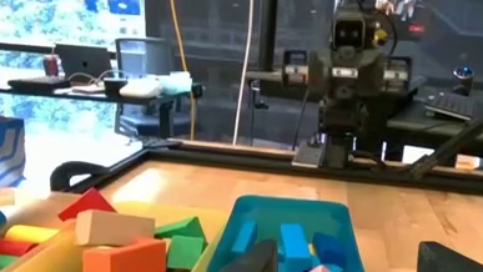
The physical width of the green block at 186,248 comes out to 30 mm.
